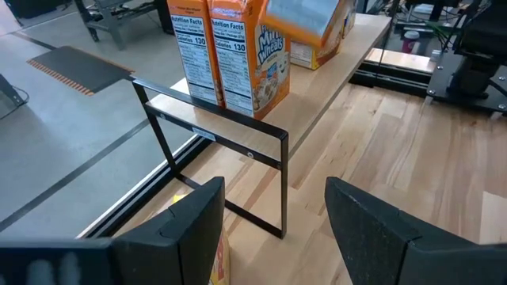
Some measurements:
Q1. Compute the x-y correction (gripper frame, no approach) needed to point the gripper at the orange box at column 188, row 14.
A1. Left by 6.8 cm, up by 8.6 cm.

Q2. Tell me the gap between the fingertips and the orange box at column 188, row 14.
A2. Approx. 18.7 cm.

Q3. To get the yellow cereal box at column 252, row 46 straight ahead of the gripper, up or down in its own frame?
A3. Up.

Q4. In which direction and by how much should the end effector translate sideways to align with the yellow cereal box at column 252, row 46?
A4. Left by 1.3 cm.

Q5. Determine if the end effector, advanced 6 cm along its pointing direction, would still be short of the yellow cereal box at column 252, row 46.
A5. Yes.

